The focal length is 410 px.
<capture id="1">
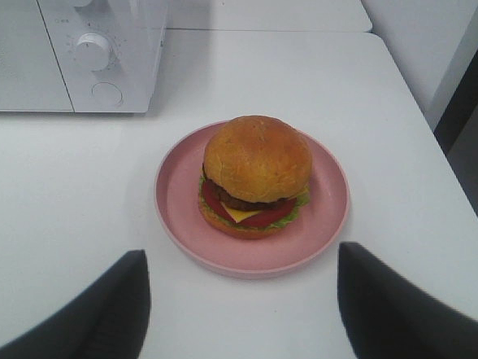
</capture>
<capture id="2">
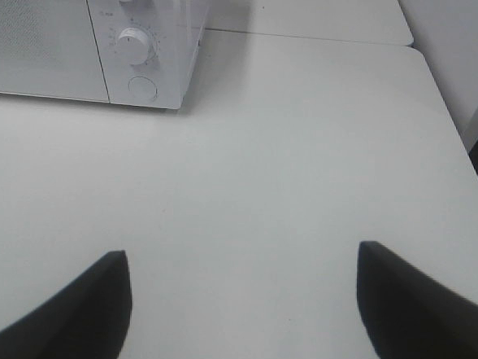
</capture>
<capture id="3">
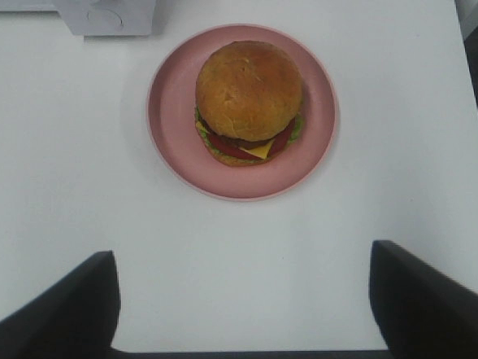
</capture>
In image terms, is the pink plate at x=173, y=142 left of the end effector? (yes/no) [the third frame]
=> Yes.
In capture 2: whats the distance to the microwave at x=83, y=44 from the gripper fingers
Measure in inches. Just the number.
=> 17.3
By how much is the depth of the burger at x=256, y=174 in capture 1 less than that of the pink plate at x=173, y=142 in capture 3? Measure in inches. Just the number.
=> 3.5
